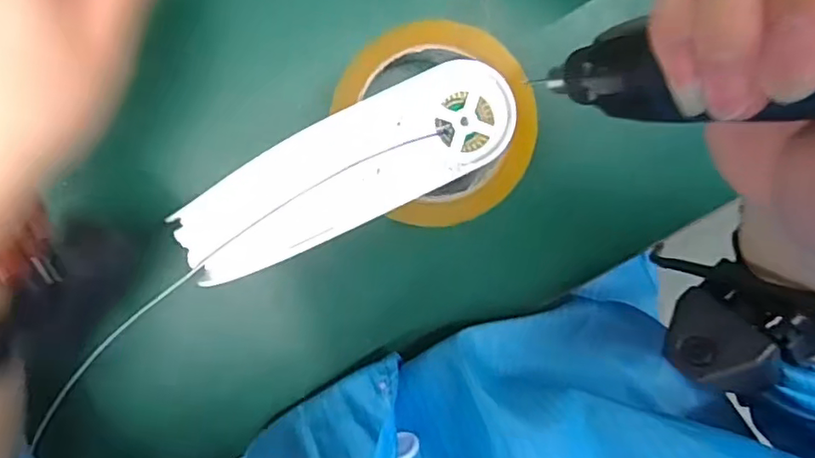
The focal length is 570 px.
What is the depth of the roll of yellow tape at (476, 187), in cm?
30.4
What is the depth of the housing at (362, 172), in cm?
27.5
